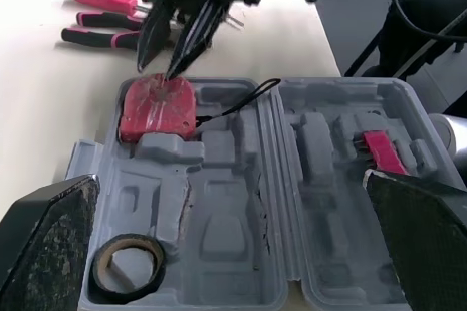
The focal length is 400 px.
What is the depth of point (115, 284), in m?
0.217
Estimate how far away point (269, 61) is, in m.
0.374
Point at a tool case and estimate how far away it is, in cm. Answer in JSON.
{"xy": [254, 206], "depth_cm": 25.2}
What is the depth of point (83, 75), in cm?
35.4
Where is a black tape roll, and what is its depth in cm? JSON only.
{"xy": [128, 241], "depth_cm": 23.0}
